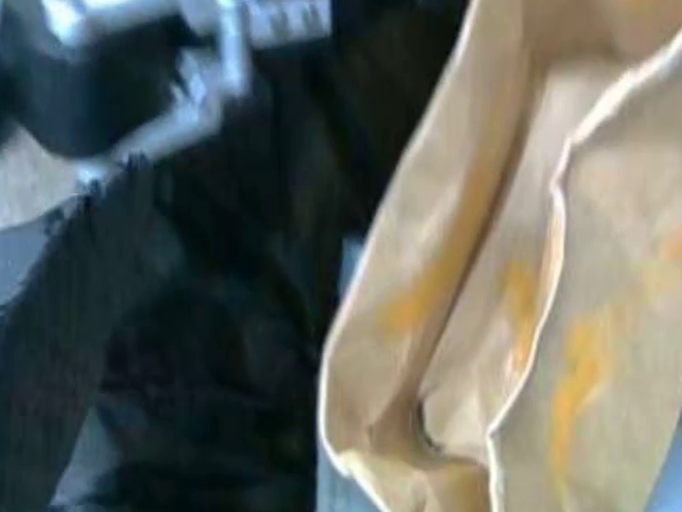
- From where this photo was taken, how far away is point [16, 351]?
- Approximately 8.3 cm.
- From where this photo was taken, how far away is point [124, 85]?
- Approximately 19.2 cm.
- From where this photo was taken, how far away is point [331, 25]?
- Approximately 22.8 cm.
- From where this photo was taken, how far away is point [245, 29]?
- Approximately 21.1 cm.
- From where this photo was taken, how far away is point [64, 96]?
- Approximately 18.7 cm.
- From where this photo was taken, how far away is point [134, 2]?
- Approximately 18.8 cm.
